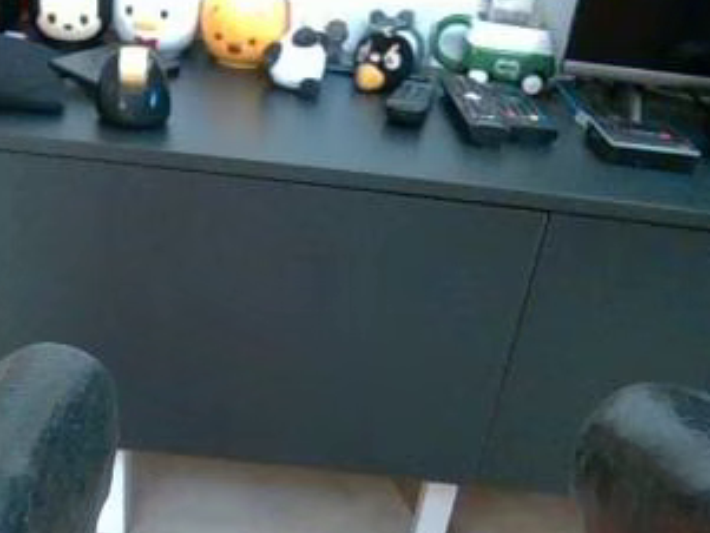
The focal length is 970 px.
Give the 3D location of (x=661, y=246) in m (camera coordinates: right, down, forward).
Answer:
(0.276, -0.016, 0.900)

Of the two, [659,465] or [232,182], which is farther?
[232,182]

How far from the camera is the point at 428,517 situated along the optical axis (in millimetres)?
1136

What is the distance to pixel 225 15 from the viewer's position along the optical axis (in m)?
1.090

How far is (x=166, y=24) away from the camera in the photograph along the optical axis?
3.551 feet

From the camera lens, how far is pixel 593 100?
1114 mm

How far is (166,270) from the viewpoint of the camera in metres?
0.896

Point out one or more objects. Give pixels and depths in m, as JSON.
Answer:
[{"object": "black cabinet", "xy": [229, 286], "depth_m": 0.905}]

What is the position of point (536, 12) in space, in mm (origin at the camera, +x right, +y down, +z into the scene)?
(207, -289, 1166)

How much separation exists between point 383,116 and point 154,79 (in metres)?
0.245

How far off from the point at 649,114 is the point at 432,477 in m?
0.454

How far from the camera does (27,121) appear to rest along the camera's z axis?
0.869 metres

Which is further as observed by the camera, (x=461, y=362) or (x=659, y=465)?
(x=461, y=362)

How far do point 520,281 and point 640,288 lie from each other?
0.111 m

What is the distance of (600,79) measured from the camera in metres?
1.116

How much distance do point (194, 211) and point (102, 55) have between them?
240 millimetres

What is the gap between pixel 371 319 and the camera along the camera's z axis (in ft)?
3.031

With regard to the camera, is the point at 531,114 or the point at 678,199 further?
the point at 531,114
